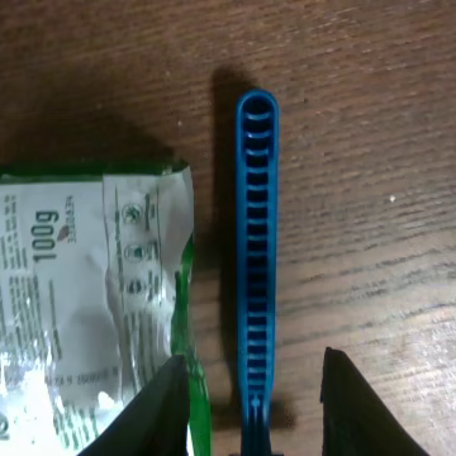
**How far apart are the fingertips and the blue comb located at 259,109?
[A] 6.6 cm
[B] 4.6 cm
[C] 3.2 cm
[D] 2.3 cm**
A

